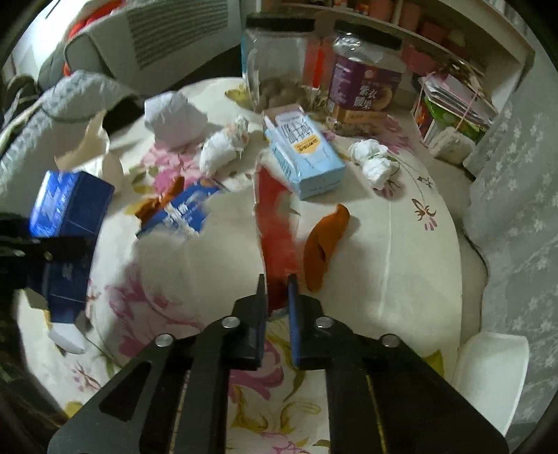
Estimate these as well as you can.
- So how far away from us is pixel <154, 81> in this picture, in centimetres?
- 44.5 centimetres
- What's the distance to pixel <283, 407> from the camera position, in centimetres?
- 12.6 centimetres
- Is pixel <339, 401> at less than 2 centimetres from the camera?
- no
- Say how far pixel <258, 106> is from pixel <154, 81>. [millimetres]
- 442 millimetres
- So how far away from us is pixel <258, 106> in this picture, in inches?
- 11.6 inches
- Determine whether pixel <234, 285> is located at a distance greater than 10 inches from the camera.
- no
